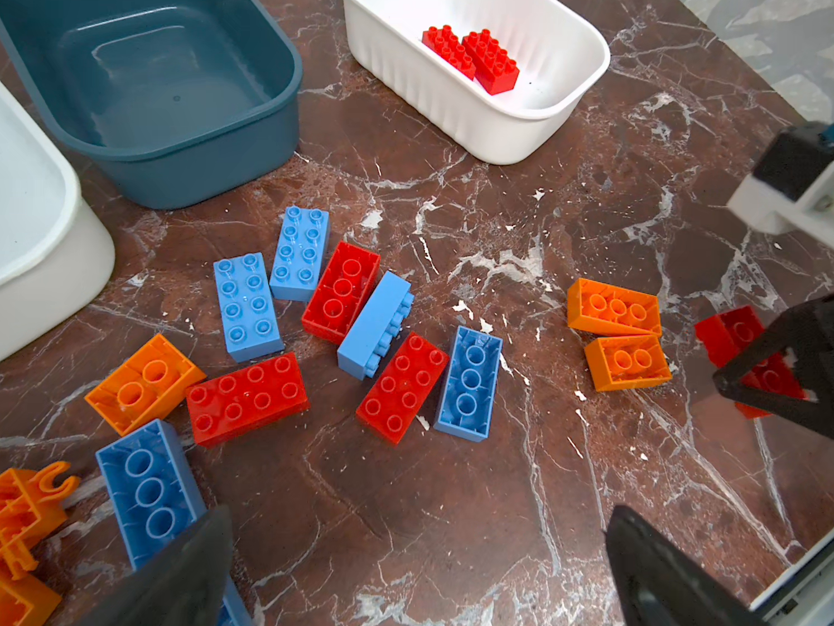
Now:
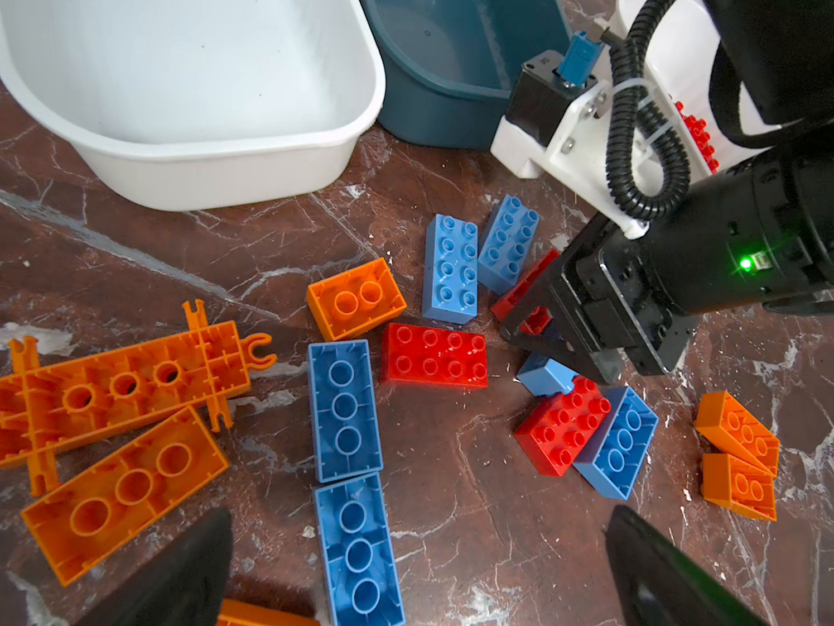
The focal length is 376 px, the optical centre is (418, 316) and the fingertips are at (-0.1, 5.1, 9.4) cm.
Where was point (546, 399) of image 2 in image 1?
[374, 379]
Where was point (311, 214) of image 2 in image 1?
[96, 324]
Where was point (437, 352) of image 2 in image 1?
[239, 394]
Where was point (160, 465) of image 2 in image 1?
out of view
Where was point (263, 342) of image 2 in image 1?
[59, 470]
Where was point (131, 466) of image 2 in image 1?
out of view
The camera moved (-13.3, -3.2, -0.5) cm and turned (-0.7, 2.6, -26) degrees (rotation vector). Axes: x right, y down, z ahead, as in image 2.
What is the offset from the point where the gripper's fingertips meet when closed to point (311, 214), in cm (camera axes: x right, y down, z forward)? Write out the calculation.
In image 1: (96, 324)
Lens distortion: small
Corrected for the turn = (96, 324) rotated by (0.7, -2.6, 26) degrees = (97, 168)
Shift in x = 97 − 311 = -214 px
Pixels from centre = 97 − 418 = -321 px
Depth = (focal length × move right − pixels from centre × move ahead) / shift = (376 × (-13.3) − (-321) × (-0.5)) / (-214) = (-5000.8 − 160.5) / (-214) = -5161.3 / (-214) = 24.1 cm
Right of the camera ≈ -6.9 cm
Down from the camera ≈ -6.1 cm
Offset = (right, down, depth) − fingertips = (-6.9, -6.1, 24.1) − (-0.1, 5.1, 9.4) = (-6.8, -11.2, 14.7) cm
Between the fingers? no
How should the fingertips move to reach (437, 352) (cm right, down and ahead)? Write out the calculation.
In image 1: (239, 394)
Lens distortion: small
Corrected for the turn = (239, 394) rotated by (0.7, -2.6, 26) degrees = (203, 299)
Shift in x = 203 − 437 = -234 px
Pixels from centre = 203 − 418 = -215 px
Depth = (focal length × move right − pixels from centre × move ahead) / shift = (376 × (-13.3) − (-215) × (-0.5)) / (-234) = (-5000.8 − 107.5) / (-234) = -5108.3 / (-234) = 21.8 cm
Right of the camera = (x − centre x) × depth / focal length = (437 − 418) × 21.8 / 376 = 1.1 cm
Down from the camera = (y − centre y) × depth / focal length = (352 − 316) × 21.8 / 376 = 2.1 cm
Offset = (right, down, depth) − fingertips = (1.1, 2.1, 21.8) − (-0.1, 5.1, 9.4) = (1.2, -3.0, 12.4) cm
Between the fingers? no
